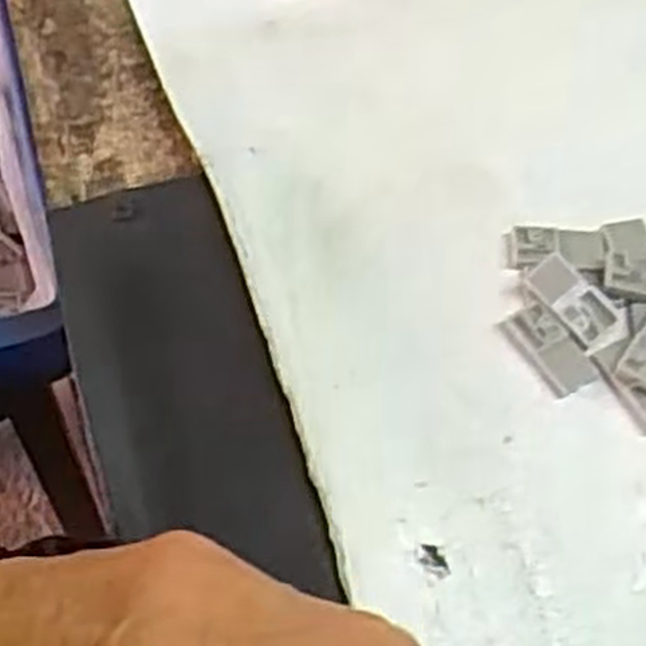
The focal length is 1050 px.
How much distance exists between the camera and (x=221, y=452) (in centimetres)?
27.3

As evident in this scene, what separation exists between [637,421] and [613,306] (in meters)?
0.03

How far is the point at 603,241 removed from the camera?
32.3 cm

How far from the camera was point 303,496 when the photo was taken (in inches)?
10.56

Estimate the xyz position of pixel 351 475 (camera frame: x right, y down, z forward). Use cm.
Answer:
(0.7, 4.0, 27.6)

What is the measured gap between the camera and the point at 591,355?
12.06 inches

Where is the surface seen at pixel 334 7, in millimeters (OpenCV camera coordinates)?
(3, -109, 371)

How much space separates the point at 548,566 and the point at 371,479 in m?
0.05

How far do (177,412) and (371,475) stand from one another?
0.178 feet

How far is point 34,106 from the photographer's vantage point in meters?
0.34

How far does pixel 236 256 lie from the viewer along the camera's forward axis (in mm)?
302

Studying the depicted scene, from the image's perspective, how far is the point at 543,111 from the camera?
1.152ft

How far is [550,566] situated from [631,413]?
0.169 ft

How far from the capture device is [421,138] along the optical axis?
1.128 ft

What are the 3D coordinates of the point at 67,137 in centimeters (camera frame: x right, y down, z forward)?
(-8.4, -6.1, 34.0)

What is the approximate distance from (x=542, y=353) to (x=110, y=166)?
146mm

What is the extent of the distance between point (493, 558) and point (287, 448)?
0.06 metres

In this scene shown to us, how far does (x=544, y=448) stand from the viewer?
0.29 metres
